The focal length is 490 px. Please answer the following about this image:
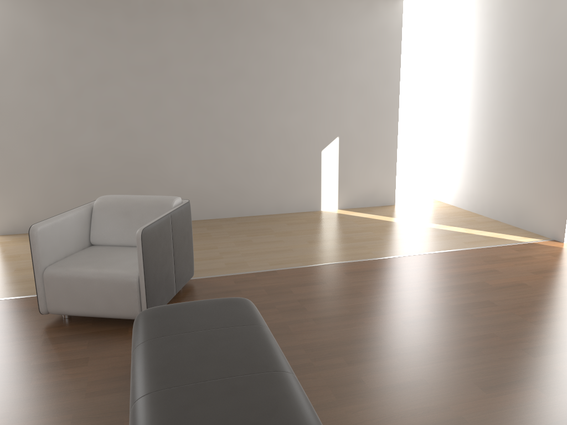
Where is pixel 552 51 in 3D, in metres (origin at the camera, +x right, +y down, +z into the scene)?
(2.62, -1.57, 4.78)

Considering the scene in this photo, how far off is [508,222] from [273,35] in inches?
135

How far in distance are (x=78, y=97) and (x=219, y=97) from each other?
4.97 ft

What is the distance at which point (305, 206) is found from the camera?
6.25 metres

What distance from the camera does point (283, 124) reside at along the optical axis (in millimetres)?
5933

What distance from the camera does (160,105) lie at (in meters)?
5.50

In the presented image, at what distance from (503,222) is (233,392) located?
15.3 feet

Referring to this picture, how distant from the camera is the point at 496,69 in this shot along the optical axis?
5534 millimetres

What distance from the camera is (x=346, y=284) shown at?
3815mm

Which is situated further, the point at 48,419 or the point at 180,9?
the point at 180,9

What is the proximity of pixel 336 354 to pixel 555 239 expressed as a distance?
3.27 meters

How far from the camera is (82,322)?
322 centimetres

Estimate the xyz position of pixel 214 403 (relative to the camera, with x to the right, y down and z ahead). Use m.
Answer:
(-0.25, 0.69, 1.77)

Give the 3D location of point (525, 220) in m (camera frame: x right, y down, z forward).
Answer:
(2.61, 0.09, 5.28)

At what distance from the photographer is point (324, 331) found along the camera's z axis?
3.06m

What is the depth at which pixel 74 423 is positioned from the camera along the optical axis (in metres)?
2.22

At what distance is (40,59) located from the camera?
5.08 meters

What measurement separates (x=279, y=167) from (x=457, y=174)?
7.64 feet

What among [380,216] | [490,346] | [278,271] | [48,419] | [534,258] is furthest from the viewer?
[380,216]

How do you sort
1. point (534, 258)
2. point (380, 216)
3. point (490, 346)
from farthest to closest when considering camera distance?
point (380, 216) → point (534, 258) → point (490, 346)

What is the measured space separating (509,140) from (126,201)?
4.14 meters

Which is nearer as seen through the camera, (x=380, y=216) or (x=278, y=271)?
(x=278, y=271)

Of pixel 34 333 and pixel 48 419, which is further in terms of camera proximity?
pixel 34 333
